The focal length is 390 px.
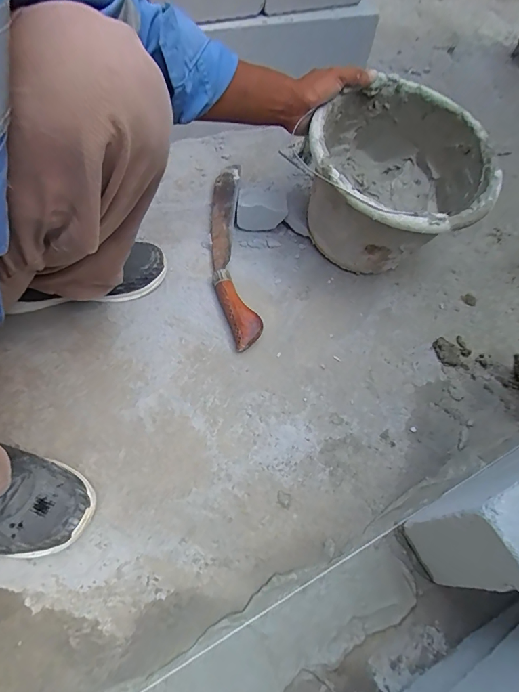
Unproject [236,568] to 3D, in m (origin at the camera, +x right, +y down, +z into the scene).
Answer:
(-0.027, 0.269, 0.471)

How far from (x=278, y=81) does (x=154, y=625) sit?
2.223 ft

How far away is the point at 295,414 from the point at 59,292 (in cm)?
37.4

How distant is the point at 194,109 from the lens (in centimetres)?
46.0

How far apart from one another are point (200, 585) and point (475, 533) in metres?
0.325

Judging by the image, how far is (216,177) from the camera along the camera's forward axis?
2.474ft

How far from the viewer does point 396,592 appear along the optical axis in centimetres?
46.9

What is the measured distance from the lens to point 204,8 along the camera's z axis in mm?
639

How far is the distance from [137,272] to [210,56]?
30.4 cm

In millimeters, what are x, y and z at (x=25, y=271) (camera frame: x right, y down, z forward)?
(-223, -71, 372)

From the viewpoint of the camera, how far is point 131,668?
0.423 metres

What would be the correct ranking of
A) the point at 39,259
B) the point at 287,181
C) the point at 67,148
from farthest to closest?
the point at 287,181 → the point at 39,259 → the point at 67,148

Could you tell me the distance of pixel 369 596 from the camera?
46.6cm

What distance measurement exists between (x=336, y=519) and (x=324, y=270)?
401 millimetres

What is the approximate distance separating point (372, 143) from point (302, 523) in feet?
2.031

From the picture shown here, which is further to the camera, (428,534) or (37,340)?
(37,340)

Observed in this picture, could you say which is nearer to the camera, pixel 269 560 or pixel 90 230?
pixel 90 230

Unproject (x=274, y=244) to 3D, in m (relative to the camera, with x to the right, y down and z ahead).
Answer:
(0.026, -0.184, 0.704)

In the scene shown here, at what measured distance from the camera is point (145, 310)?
24.93 inches

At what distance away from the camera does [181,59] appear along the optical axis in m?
0.413

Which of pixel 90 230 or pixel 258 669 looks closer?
pixel 90 230

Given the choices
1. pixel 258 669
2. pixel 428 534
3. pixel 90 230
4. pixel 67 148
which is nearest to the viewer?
pixel 67 148

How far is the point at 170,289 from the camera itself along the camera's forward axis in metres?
0.654
